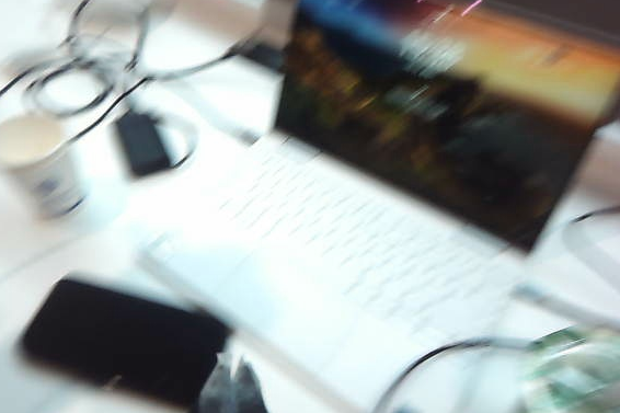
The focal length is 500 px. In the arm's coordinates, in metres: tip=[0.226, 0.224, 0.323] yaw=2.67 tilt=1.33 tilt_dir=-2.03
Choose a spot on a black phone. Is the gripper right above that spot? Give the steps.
Black phone: at (123, 337)
Spot straight below the gripper: below the picture
Gap right in the picture ≈ -0.141 m
Gap up in the picture ≈ 0.151 m
Picture right, in the arm's axes = (cos(yaw), sin(yaw)) = (cos(2.67), sin(2.67)) = (-0.891, 0.454)
Picture up, in the arm's axes = (-sin(yaw), cos(yaw)) = (-0.454, -0.891)
Move = gap right × picture right + gap up × picture up = -0.141 × (-0.891, 0.454) + 0.151 × (-0.454, -0.891) = (0.057, -0.199) m
Goal = tip + move = (0.226, 0.224) + (0.057, -0.199) = (0.283, 0.025) m
Length of the move = √(0.057² + (-0.199)²) = 0.207 m
Lined up (within 0.02 m)? 0.207 ≥ 0.02, so no
